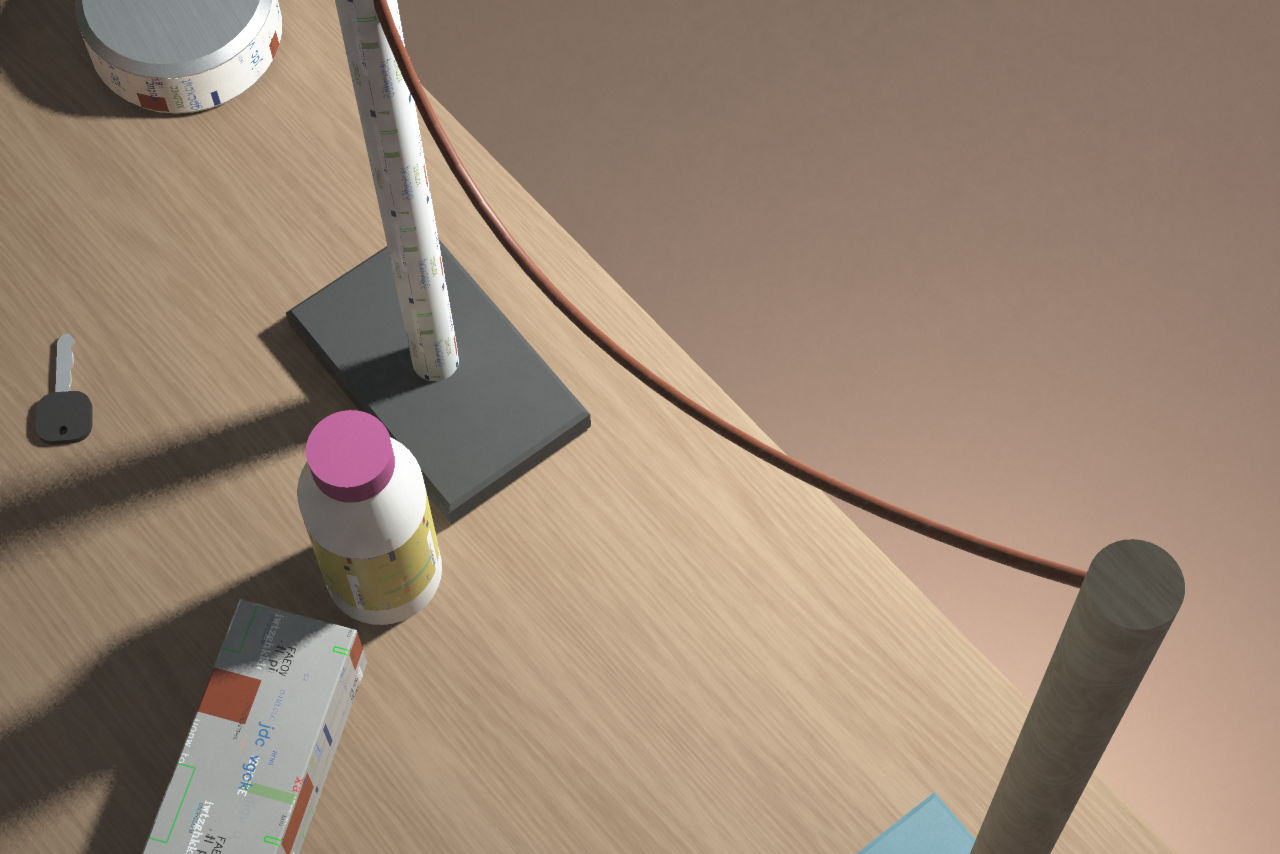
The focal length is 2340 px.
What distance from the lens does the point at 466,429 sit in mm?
929

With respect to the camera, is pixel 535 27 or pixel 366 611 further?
pixel 535 27

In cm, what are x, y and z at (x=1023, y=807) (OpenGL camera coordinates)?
(10.2, -10.1, -62.1)

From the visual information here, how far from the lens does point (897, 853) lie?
2.791 feet

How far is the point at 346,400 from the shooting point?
952mm

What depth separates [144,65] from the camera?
3.229ft

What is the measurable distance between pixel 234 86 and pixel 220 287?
93 mm

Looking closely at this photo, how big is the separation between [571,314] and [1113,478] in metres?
0.951

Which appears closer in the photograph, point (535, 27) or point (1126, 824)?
point (1126, 824)

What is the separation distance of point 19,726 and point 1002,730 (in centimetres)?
37.4

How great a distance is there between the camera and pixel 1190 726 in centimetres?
153.9

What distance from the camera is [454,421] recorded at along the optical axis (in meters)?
0.930

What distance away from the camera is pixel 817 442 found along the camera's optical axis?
163.4 centimetres

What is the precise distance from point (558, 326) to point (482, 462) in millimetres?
76

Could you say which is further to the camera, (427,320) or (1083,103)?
(1083,103)

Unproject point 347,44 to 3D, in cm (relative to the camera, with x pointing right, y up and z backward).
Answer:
(-9.2, 12.1, -73.7)

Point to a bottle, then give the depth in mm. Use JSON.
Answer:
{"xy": [368, 519], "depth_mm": 832}

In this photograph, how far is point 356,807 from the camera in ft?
2.875
